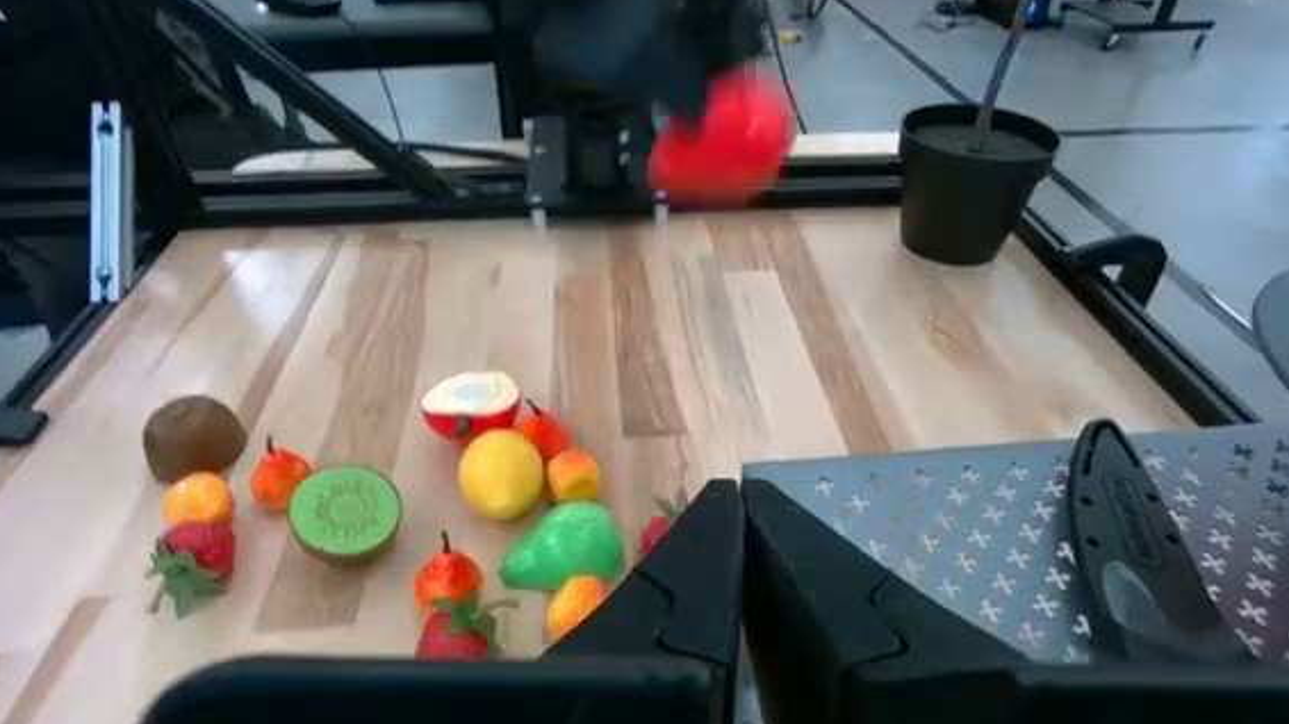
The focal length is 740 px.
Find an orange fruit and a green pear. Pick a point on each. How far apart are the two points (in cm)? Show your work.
Orange fruit: at (196, 497), depth ≈ 36.7 cm
Green pear: at (570, 547), depth ≈ 35.5 cm
Difference across the image ≈ 19.0 cm
Depth difference = 36.7 - 35.5 = 1.2 cm
Distance = √(difference across the image² + depth difference²) = √(19.0² + 1.2²) = 19.0 cm
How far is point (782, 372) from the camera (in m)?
0.496
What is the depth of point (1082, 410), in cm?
47.2
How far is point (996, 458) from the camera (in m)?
0.241
